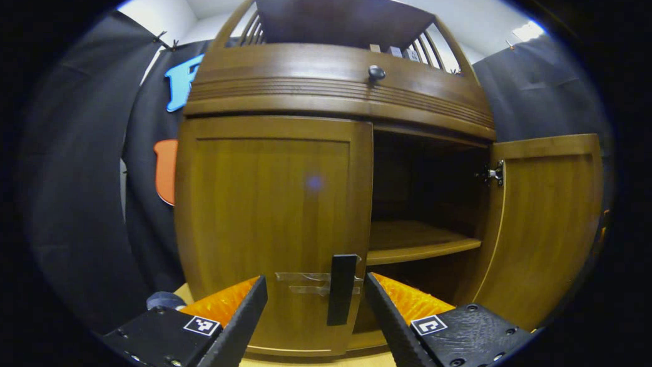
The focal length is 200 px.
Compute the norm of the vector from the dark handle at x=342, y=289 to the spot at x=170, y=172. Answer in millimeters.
About 738mm.
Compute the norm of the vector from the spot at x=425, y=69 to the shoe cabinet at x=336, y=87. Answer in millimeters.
About 170mm.
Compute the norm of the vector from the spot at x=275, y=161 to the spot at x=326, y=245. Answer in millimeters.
About 130mm.
